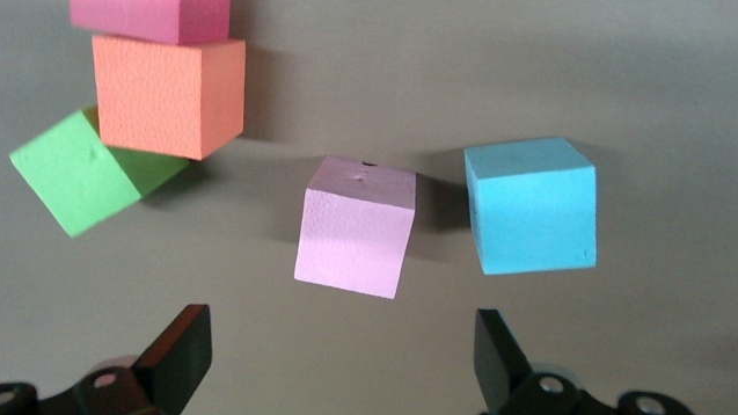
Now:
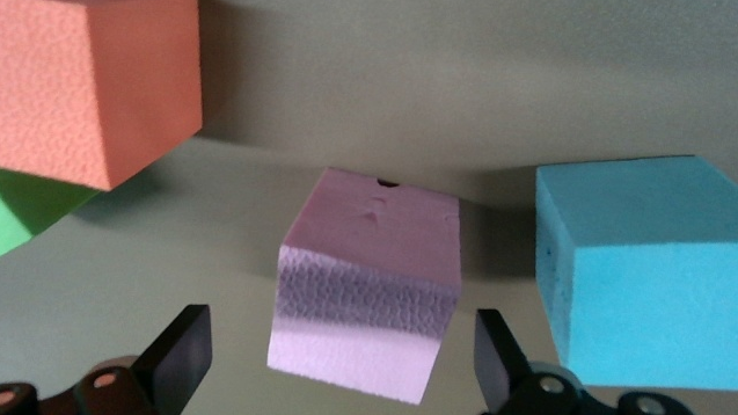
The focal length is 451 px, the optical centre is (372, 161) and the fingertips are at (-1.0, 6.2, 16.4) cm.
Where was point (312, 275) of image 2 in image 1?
[325, 207]
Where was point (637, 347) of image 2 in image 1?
[520, 243]
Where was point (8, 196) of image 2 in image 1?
[128, 170]
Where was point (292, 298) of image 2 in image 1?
[312, 225]
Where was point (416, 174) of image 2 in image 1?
[387, 158]
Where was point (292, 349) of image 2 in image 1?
[311, 263]
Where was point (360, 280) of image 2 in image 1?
[354, 209]
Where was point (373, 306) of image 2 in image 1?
[362, 227]
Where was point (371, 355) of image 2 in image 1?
[362, 263]
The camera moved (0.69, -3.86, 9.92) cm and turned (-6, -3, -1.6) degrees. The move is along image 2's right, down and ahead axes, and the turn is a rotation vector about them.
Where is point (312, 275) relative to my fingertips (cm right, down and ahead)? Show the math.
Match in image 1: (325, 207)
Lens distortion: small
Without the rotation = (325, 207) rotated by (6, 3, 1.6) degrees = (348, 159)
Parallax in y = 159 - 275 = -116 px
Pixels from centre = 159 - 161 = -2 px
Depth = (focal length · move down - pixels from centre · move ahead) / parallax = (451 · (-3.86) - (-2) · 9.92) / (-116) = (-1740.86 - (-19.84)) / (-116) = -1721.02 / (-116) = 14.8 cm
Right of the camera = (x - centre x) · depth / focal length = (312 - 372) · 14.8 / 451 = -2.0 cm
Down from the camera = (y - centre y) · depth / focal length = (275 - 161) · 14.8 / 451 = 3.7 cm
Offset = (right, down, depth) - fingertips = (-2.0, 3.7, 14.8) - (-1.0, 6.2, 16.4) = (-1.0, -2.5, -1.6) cm
Would closing now pinch that exact spot? no
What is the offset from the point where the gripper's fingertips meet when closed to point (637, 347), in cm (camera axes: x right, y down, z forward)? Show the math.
Match in image 1: (520, 243)
Lens distortion: small
Without the rotation = (520, 243) rotated by (6, 3, 1.6) degrees = (543, 200)
Parallax in y = 200 - 347 = -147 px
Pixels from centre = 200 - 161 = 39 px
Depth = (focal length · move down - pixels from centre · move ahead) / parallax = (451 · (-3.86) - 39 · 9.92) / (-147) = (-1740.86 - 386.88) / (-147) = -2127.74 / (-147) = 14.5 cm
Right of the camera ≈ 8.7 cm
Down from the camera ≈ 6.1 cm
Offset = (right, down, depth) - fingertips = (8.7, 6.1, 14.5) - (-1.0, 6.2, 16.4) = (9.7, -0.1, -1.9) cm
Would closing now pinch that exact spot? no
